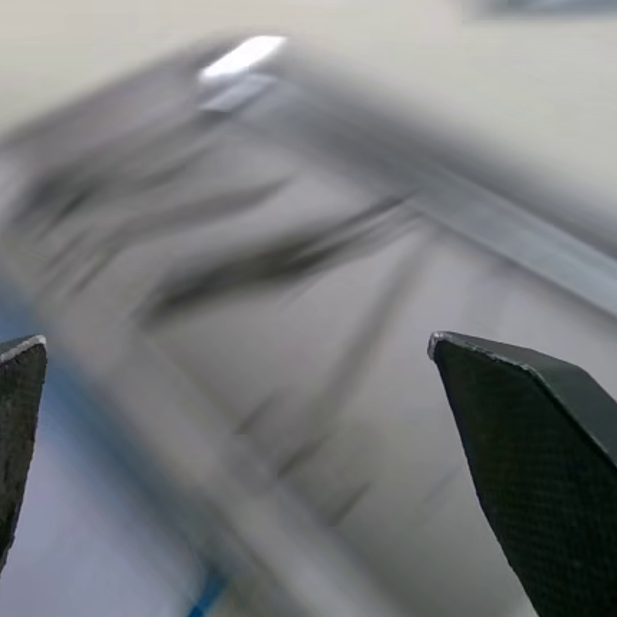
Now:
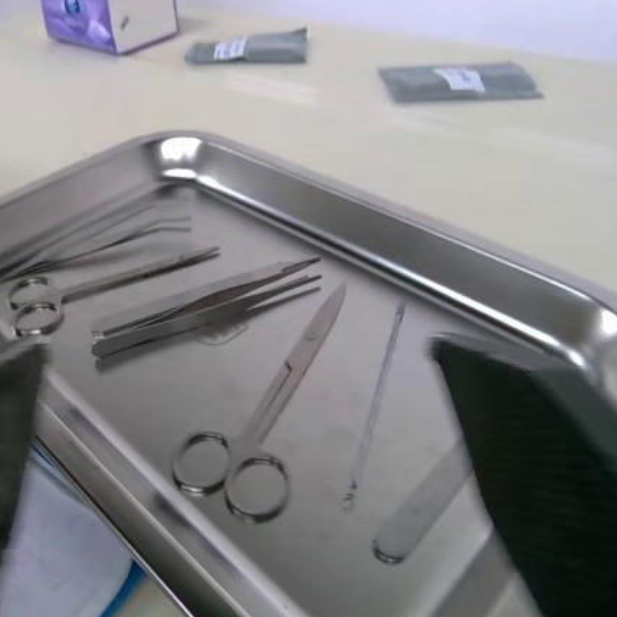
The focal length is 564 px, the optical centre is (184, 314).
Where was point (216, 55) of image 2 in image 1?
out of view
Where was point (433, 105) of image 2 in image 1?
out of view
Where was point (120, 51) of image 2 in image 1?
out of view
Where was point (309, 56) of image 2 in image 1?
out of view
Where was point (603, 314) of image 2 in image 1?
out of view
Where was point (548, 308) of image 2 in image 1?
out of view
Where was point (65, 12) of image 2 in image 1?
out of view
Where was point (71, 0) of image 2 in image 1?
out of view
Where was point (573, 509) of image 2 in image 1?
on the gripper
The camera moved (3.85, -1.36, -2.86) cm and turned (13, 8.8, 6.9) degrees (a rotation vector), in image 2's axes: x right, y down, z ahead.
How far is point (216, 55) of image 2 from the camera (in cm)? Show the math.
In image 1: out of view, so can't triangulate
Estimated depth: about 55.1 cm
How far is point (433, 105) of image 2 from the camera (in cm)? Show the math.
In image 1: out of view, so can't triangulate
Estimated depth: about 43.8 cm
